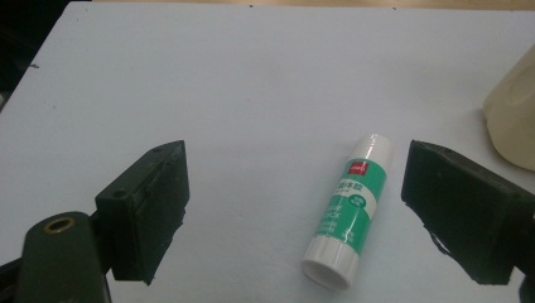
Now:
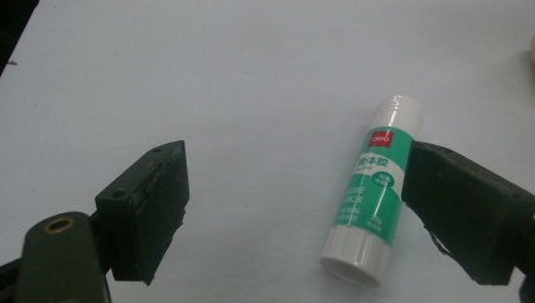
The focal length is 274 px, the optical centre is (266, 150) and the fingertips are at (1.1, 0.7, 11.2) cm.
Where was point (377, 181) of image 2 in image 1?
[353, 202]
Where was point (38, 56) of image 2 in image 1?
[59, 62]
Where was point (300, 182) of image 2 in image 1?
[288, 198]
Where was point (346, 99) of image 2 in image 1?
[332, 132]
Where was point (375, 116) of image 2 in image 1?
[355, 150]
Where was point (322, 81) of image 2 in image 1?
[313, 115]
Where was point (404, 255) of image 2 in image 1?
[370, 267]
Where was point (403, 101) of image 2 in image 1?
[378, 139]
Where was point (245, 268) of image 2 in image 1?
[236, 267]
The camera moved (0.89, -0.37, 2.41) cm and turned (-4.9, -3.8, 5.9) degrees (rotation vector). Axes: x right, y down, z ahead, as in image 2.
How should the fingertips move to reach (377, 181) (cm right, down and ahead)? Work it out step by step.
Match in image 1: (353, 202)
Lens distortion: small
Corrected for the turn = (353, 202) rotated by (4.9, 3.8, -5.9) degrees = (376, 169)
Parallax in y = 169 - 181 = -12 px
Pixels from centre = 169 - 150 = 19 px
Depth = (focal length * move down - pixels from centre * move ahead) / parallax = (274 * (-0.37) - 19 * 2.41) / (-12) = (-101.38 - 45.79) / (-12) = -147.17 / (-12) = 12.3 cm
Right of the camera = (x - centre x) * depth / focal length = (377 - 266) * 12.3 / 274 = 5.0 cm
Down from the camera = (y - centre y) * depth / focal length = (181 - 150) * 12.3 / 274 = 1.4 cm
From the fingertips = (right, down, depth) - fingertips = (5.0, 1.4, 12.3) - (1.1, 0.7, 11.2) = (3.9, 0.7, 1.1) cm
Is that point where the fingertips would close? maybe
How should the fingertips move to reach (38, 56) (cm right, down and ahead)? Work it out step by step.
Match in image 1: (59, 62)
Lens distortion: small
Corrected for the turn = (59, 62) rotated by (4.9, 3.8, -5.9) degrees = (72, 61)
Parallax in x = 72 - 38 = 34 px
Pixels from centre = 72 - 266 = -194 px
Depth = (focal length * move right - pixels from centre * move ahead) / parallax = (274 * 0.89 - (-194) * 2.41) / 34 = (243.86 - (-467.54)) / 34 = 711.4 / 34 = 20.9 cm
Right of the camera ≈ -17.6 cm
Down from the camera ≈ -7.3 cm
From the fingertips = (right, down, depth) - fingertips = (-17.6, -7.3, 20.9) - (1.1, 0.7, 11.2) = (-18.7, -8.0, 9.7) cm
Is that point where the fingertips would close? no
